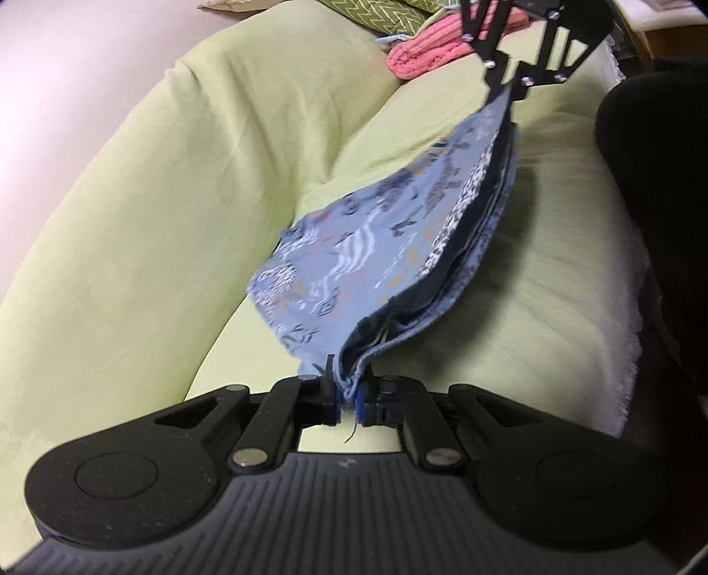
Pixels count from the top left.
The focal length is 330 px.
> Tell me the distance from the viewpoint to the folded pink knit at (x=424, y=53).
66.3 centimetres
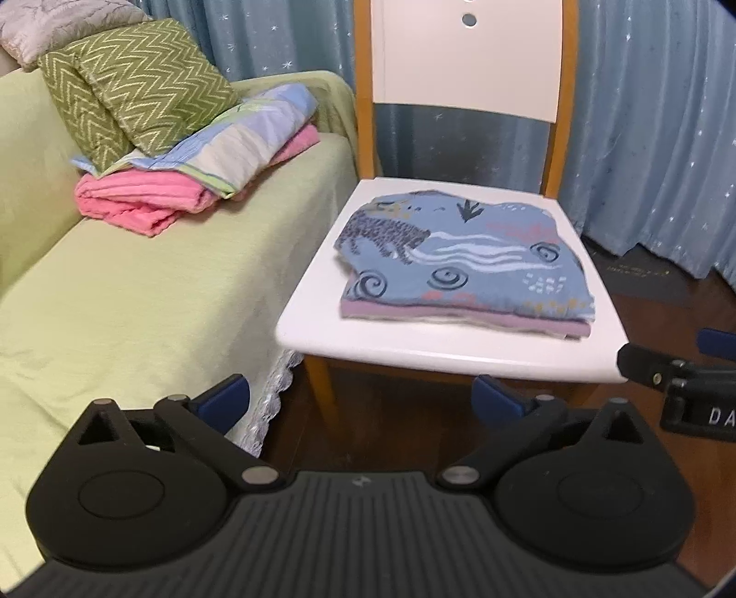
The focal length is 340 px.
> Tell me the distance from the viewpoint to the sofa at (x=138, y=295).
42.6 centimetres
